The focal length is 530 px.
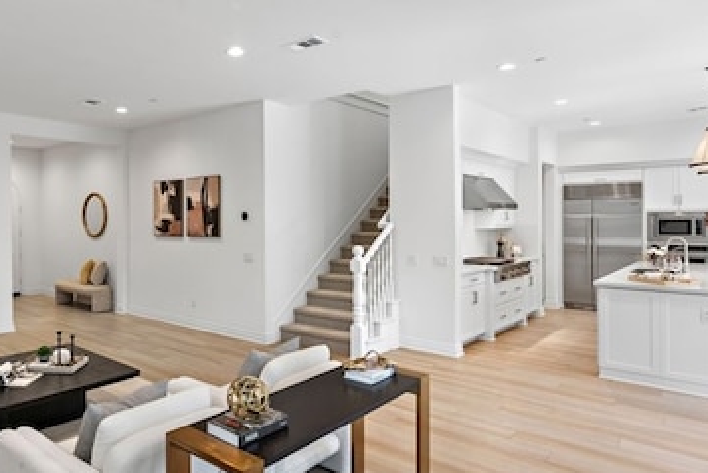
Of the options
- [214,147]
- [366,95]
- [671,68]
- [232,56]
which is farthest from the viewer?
[366,95]

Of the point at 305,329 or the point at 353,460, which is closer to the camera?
the point at 353,460

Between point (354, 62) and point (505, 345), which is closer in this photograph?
point (354, 62)

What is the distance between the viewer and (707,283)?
18.2ft

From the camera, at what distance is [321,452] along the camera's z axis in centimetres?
304

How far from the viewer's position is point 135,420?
203 centimetres

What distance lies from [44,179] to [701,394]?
9819 mm

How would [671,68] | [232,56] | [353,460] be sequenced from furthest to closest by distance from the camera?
[671,68], [232,56], [353,460]

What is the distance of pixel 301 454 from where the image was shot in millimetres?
2934

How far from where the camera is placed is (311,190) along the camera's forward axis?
6.97 meters

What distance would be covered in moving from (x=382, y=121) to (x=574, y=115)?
8.43ft

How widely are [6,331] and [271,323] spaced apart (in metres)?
3.39

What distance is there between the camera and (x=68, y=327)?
660 centimetres

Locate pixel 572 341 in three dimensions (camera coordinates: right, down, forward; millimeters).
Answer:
(2482, 1227, 7093)

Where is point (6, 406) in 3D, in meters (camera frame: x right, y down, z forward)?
(-2.14, 1.06, 2.97)

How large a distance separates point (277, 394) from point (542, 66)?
4126 millimetres

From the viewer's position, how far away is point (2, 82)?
4.64 m

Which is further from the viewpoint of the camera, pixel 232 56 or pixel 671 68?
pixel 671 68

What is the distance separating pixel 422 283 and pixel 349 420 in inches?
163

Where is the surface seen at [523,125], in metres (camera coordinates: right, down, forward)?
(2.33, -1.62, 8.34)

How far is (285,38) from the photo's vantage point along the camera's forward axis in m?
3.97

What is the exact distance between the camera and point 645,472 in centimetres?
366

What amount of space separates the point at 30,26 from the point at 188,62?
1355mm
